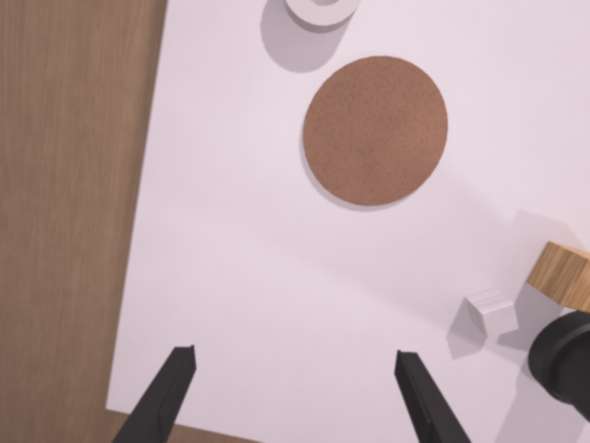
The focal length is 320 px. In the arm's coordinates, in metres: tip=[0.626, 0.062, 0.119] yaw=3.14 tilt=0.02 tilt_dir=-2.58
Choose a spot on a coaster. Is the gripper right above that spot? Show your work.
Coaster: at (375, 130)
Going straight down, the gripper lands at: (293, 228)
Offset right in the picture ~ 0.058 m
Offset up in the picture ~ 0.075 m
Picture right, in the arm's axes = (cos(yaw), sin(yaw)) = (cos(3.14), sin(3.14)) = (-1.000, 0.002)
Picture up, in the arm's axes = (-sin(yaw), cos(yaw)) = (-0.002, -1.000)
Move = offset right * picture right + offset up * picture up = 0.058 * (-1.000, 0.002) + 0.075 * (-0.002, -1.000) = (-0.058, -0.075) m
Target = tip + move = (0.626, 0.062) + (-0.058, -0.075) = (0.568, -0.013) m
Distance to move = sqrt((-0.058)**2 + (-0.075)**2) = 0.095 m
Lined up (within 0.02 m)? 0.095 >= 0.02, so no
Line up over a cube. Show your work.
Cube: at (563, 276)
Going straight down, the gripper lands at: (293, 228)
Offset right in the picture ~ 0.200 m
Offset up in the picture ~ -0.026 m
Picture right, in the arm's axes = (cos(yaw), sin(yaw)) = (cos(3.14), sin(3.14)) = (-1.000, 0.002)
Picture up, in the arm's axes = (-sin(yaw), cos(yaw)) = (-0.002, -1.000)
Move = offset right * picture right + offset up * picture up = 0.200 * (-1.000, 0.002) + (-0.026) * (-0.002, -1.000) = (-0.200, 0.026) m
Target = tip + move = (0.626, 0.062) + (-0.200, 0.026) = (0.426, 0.088) m
Distance to move = sqrt((-0.200)**2 + 0.026**2) = 0.202 m
Already lined up (within 0.02 m)? 0.202 >= 0.02, so no
